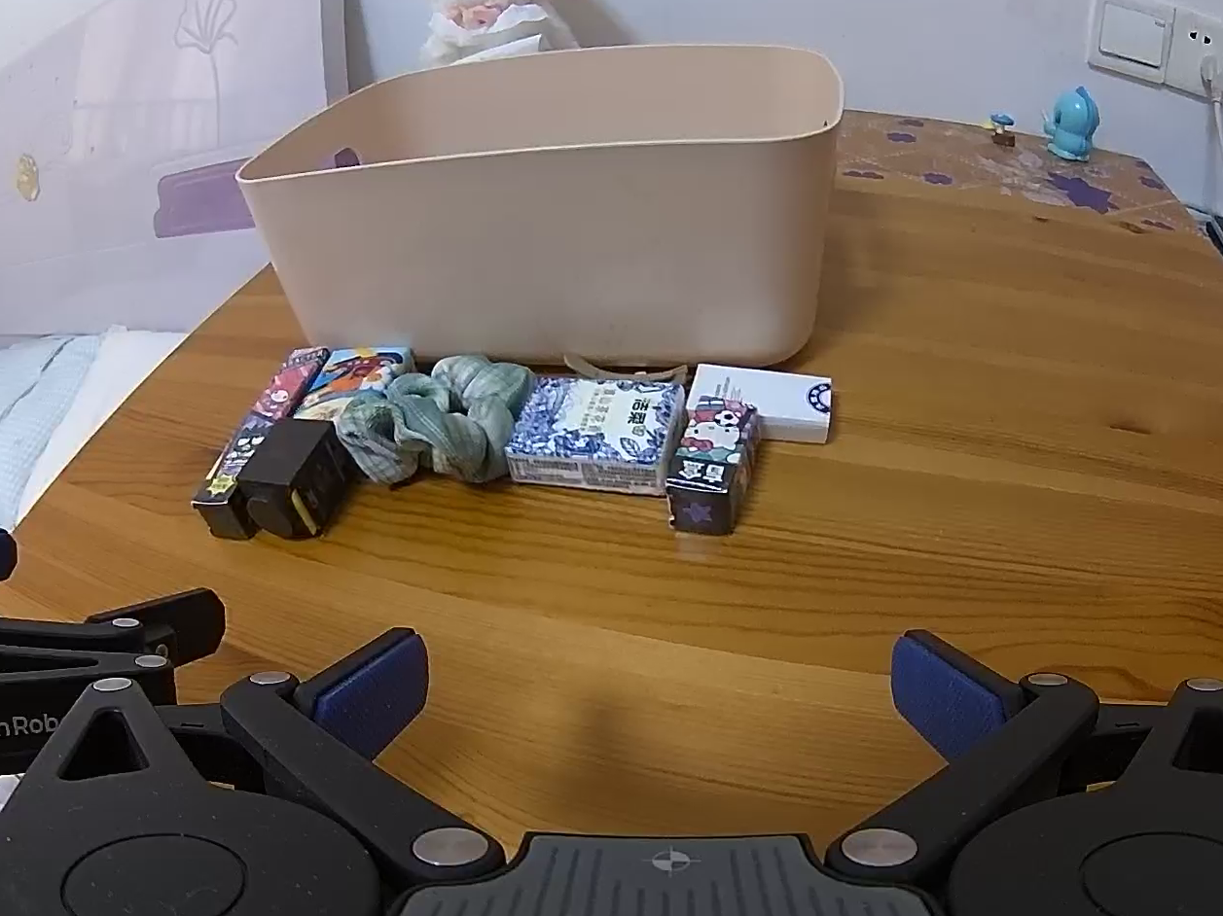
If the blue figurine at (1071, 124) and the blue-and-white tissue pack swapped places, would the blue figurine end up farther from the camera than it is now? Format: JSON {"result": "no"}
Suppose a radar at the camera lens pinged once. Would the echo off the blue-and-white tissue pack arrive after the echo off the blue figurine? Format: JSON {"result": "no"}
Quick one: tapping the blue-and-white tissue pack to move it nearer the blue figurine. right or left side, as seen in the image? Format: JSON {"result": "left"}
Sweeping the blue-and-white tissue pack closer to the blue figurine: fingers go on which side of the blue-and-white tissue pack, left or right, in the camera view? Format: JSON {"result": "left"}
